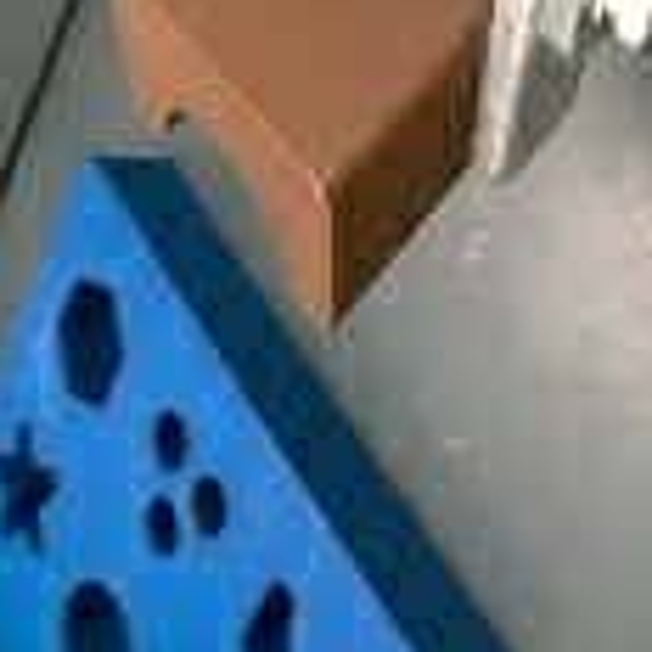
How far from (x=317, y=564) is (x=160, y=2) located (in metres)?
0.222

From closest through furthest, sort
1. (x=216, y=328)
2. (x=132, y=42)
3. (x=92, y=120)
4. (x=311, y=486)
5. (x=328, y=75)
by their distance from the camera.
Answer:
(x=328, y=75)
(x=132, y=42)
(x=311, y=486)
(x=216, y=328)
(x=92, y=120)

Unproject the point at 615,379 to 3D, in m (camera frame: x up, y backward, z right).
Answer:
(-0.014, -0.311, 0.101)

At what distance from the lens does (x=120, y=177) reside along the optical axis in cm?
38.4

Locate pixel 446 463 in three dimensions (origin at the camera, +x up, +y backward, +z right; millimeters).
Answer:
(-39, -349, 47)

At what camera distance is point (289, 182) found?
12.1 cm

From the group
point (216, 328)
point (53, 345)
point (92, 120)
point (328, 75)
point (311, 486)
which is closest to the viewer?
point (328, 75)

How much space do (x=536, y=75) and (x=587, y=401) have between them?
21.1 centimetres

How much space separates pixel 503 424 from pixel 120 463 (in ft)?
0.519

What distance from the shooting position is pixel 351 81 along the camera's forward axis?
0.121m

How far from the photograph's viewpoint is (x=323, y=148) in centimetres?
11.7

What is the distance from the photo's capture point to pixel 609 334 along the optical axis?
0.311m

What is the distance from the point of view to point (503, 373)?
1.096ft

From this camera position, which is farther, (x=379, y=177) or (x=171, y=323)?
(x=171, y=323)

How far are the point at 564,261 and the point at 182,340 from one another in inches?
5.89

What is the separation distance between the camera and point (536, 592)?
0.333 meters

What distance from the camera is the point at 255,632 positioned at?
35.4 cm

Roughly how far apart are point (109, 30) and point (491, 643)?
283mm

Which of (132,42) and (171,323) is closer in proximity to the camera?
(132,42)

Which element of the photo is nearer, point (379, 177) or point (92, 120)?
point (379, 177)

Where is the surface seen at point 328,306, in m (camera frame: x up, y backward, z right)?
(0.002, -0.131, 0.000)

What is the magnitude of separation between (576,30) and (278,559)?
9.74 inches

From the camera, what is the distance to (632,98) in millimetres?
300
